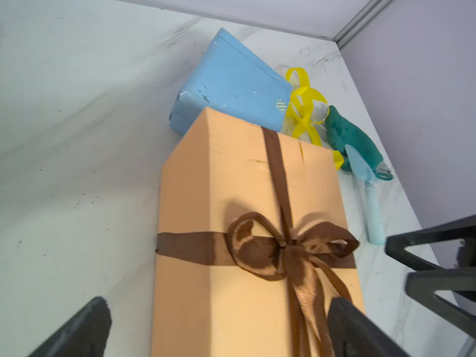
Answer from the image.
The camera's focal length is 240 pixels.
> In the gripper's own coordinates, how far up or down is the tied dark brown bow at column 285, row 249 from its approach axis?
0.045m down
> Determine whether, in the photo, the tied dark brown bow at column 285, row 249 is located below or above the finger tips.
above
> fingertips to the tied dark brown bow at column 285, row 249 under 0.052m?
no
